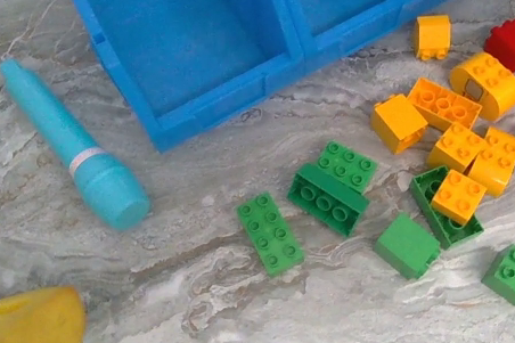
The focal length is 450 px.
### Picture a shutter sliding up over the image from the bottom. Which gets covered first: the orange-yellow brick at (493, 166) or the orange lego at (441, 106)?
the orange-yellow brick

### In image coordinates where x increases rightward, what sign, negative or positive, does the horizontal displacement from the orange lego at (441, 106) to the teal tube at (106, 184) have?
negative

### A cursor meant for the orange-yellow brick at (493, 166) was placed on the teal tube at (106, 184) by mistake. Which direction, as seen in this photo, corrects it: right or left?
right

